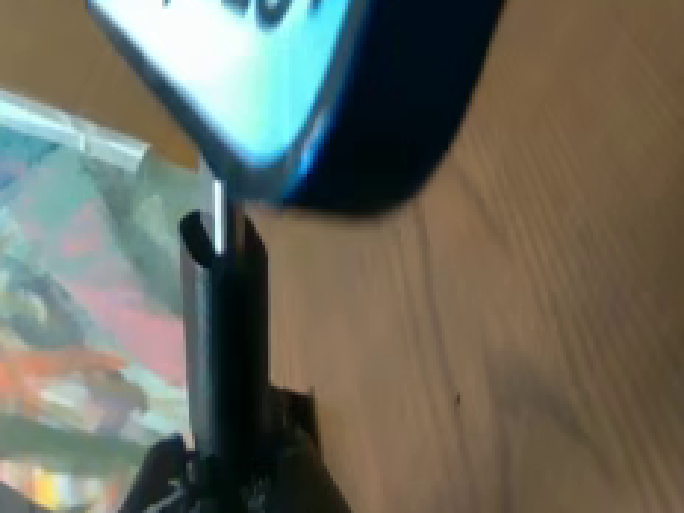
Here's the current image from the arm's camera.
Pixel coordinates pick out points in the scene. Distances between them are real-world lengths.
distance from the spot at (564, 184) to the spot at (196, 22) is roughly 44.1 centimeters
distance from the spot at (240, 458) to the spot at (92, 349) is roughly 103.7 centimeters
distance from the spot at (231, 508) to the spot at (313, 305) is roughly 63.3 centimeters
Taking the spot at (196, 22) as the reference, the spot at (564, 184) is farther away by 42.5 centimeters.
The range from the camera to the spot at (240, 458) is 9.0 centimeters.
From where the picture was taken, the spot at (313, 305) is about 71.7 centimeters away.
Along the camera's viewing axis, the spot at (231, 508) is 8.3 centimeters out.
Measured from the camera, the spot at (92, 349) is 108.5 centimeters away.
